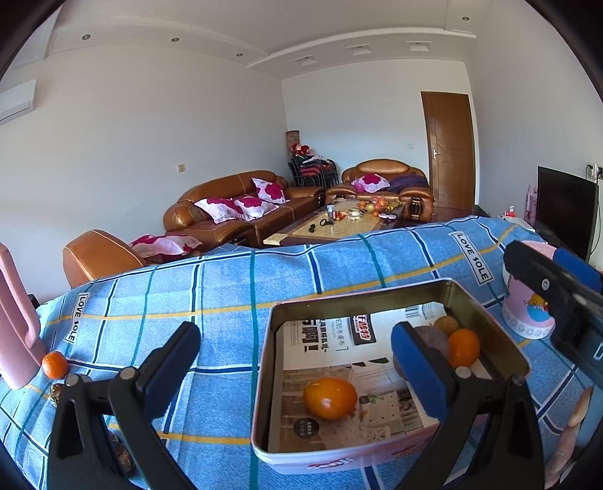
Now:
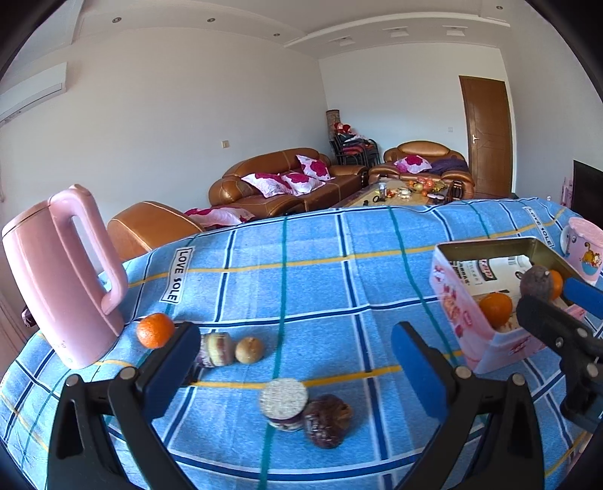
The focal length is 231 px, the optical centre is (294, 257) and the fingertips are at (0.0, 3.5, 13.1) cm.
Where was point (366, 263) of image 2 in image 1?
[211, 319]
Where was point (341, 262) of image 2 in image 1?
[189, 317]
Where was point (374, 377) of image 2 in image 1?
[167, 439]
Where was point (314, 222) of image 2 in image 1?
[174, 273]
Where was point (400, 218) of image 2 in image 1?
[260, 267]
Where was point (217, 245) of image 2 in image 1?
[103, 293]
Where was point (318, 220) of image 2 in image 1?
[178, 271]
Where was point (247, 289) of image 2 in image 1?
[115, 337]
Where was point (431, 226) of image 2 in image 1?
[295, 275]
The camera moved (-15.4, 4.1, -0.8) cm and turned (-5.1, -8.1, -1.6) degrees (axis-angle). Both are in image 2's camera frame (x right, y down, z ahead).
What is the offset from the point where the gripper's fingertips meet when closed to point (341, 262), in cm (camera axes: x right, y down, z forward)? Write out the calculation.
In image 1: (189, 317)
Lens distortion: too large to triangulate
Depth by eye ≈ 28.9 cm
Right of the camera = (x - centre x) · depth / focal length = (341 - 294) · 28.9 / 231 = 5.9 cm
Down from the camera = (y - centre y) · depth / focal length = (262 - 257) · 28.9 / 231 = 0.6 cm
From the fingertips = (right, down, depth) - fingertips = (5.9, 0.6, 28.9) - (0.0, 3.5, 13.1) = (5.9, -2.9, 15.8) cm
Would closing now pinch that exact spot? no
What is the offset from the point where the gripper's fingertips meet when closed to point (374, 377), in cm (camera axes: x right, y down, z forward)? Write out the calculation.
In image 1: (167, 439)
Lens distortion: too large to triangulate
Depth by eye ≈ 15.9 cm
Right of the camera ≈ 6.4 cm
Down from the camera ≈ 9.5 cm
From the fingertips = (right, down, depth) - fingertips = (6.4, 9.5, 15.9) - (0.0, 3.5, 13.1) = (6.4, 6.0, 2.8) cm
Would closing now pinch that exact spot? no
